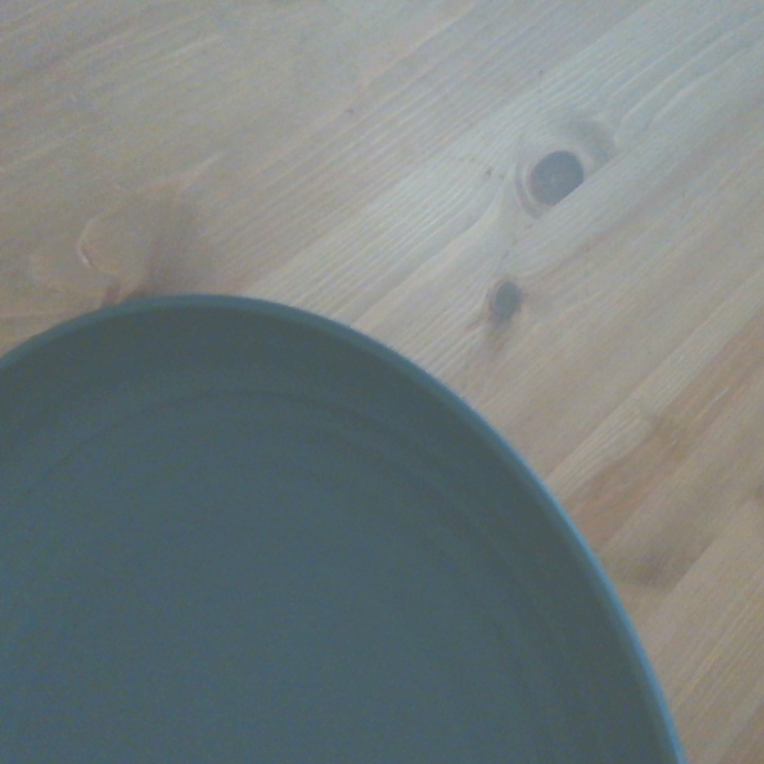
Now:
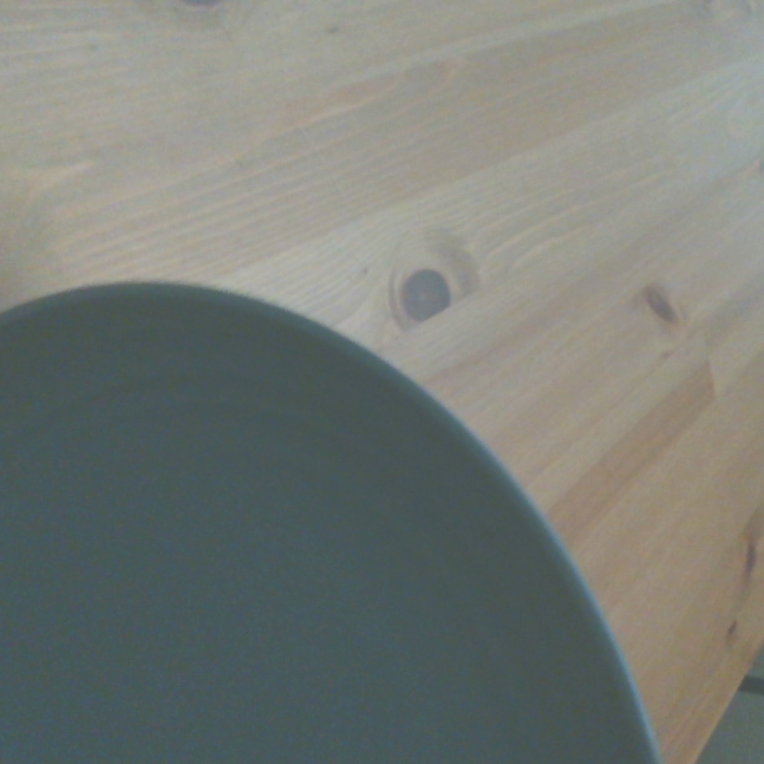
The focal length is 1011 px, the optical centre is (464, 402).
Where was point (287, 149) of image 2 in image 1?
[393, 83]
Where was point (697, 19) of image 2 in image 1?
out of view
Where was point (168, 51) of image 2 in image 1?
[267, 31]
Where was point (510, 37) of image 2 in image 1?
out of view
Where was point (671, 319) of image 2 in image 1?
out of view
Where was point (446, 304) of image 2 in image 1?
[580, 179]
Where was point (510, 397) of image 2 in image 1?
[664, 252]
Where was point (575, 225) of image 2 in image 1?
[727, 54]
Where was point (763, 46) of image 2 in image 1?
out of view
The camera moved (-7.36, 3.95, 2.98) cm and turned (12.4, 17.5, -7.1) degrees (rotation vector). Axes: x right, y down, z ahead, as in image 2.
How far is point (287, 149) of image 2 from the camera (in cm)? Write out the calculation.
Match in image 1: (393, 83)
Lens distortion: small
With the camera's turn undone = (393, 83) rotated by (-12.4, -17.5, 7.1) degrees = (105, 274)
Shift in x = 105 - 287 = -182 px
Pixels from centre = 105 - 464 = -359 px
Depth = (focal length * move right - pixels from centre * move ahead) / shift = (1011 * (-7.36) - (-359) * 2.98) / (-182) = (-7440.96 - (-1069.82)) / (-182) = -6371.14 / (-182) = 35.0 cm
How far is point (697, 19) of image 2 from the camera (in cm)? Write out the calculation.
Match in image 1: out of view, so can't triangulate
Depth: about 62.3 cm
